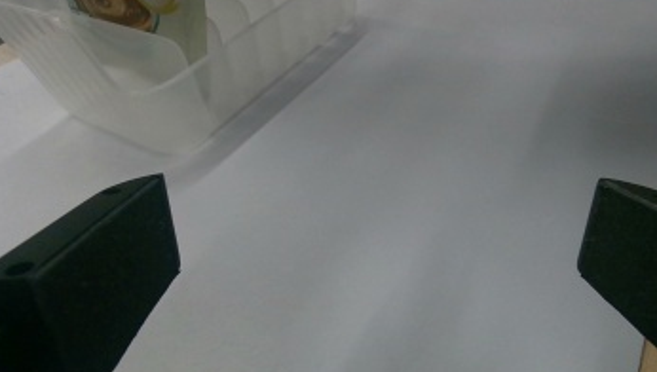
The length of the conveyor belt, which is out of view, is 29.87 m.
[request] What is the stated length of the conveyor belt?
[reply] The stated length of the conveyor belt is 29.87 m.
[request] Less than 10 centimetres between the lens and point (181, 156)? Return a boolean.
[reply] False
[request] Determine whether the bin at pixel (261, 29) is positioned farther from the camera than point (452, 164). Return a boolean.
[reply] True
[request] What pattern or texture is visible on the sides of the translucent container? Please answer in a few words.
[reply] Ridges and rounded vertical shapes.
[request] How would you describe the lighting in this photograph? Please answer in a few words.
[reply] Dim, with soft shadows.
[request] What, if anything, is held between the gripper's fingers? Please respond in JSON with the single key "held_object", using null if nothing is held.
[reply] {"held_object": null}
